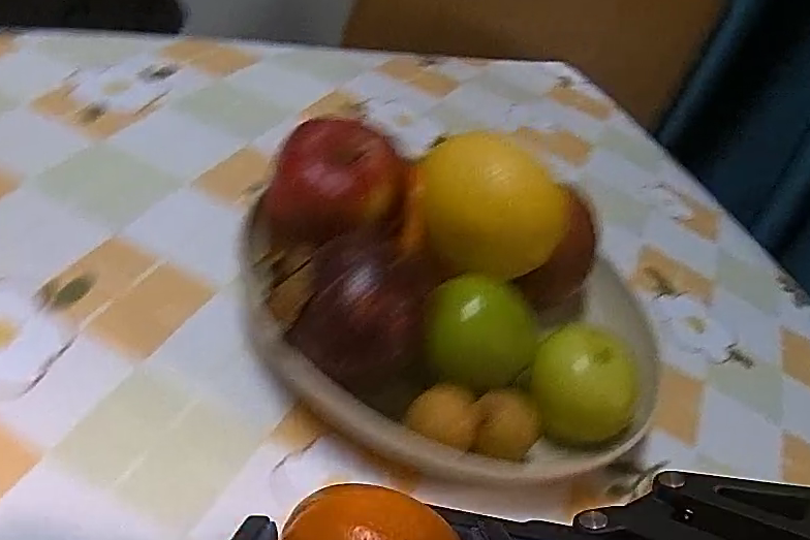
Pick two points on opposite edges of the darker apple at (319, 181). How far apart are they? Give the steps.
Real size ≈ 5.4 cm
Edges: (270, 181), (403, 181)
Apparent size = 403 - 270 = 133 px
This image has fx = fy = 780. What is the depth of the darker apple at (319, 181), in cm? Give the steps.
Distance = focal length · real size / apparent size = 780 · 5.4 / 133 = 31.7 cm
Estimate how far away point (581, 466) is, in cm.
27.4
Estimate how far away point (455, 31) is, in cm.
65.7
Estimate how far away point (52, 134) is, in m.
0.36
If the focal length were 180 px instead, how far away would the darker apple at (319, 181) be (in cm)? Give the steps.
Distance = focal length · real size / apparent size = 180 · 5.4 / 133 = 7.3 cm
